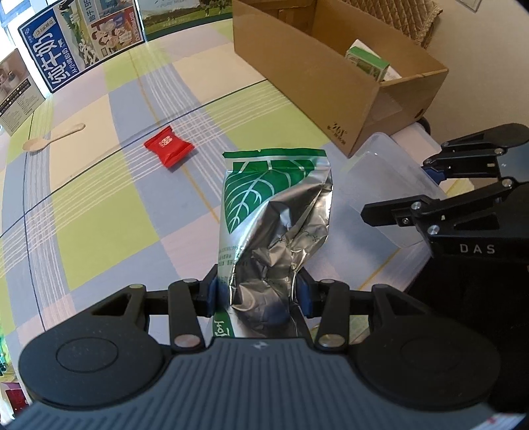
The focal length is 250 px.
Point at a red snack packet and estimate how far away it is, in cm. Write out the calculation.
Location: (169, 149)
Endpoints: (157, 157), (178, 136)
Apparent size = √((178 − 157)² + (157 − 136)²) = 30 px
Physical size ≈ 3.8 cm
Depth = focal length × physical size ÷ apparent size = 250 × 3.8 ÷ 30 = 31.7 cm
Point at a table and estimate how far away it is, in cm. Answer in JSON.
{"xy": [99, 212], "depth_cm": 27.5}
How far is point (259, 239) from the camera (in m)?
0.119
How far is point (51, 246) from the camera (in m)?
0.249
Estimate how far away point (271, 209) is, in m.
0.123
